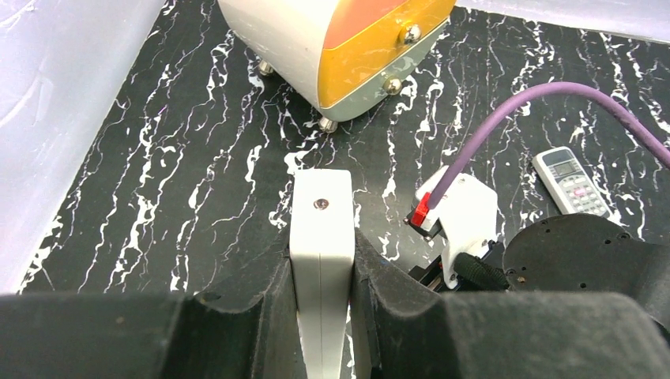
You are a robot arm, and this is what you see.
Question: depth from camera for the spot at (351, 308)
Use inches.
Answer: It's roughly 4.7 in from the lens.

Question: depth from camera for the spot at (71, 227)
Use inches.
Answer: It's roughly 15.4 in from the lens.

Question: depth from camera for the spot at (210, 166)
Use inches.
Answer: It's roughly 16.9 in from the lens.

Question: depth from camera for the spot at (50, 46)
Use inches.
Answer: It's roughly 14.6 in from the lens.

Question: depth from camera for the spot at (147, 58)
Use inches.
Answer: It's roughly 19.1 in from the lens.

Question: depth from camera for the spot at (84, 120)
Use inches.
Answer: It's roughly 17.0 in from the lens.

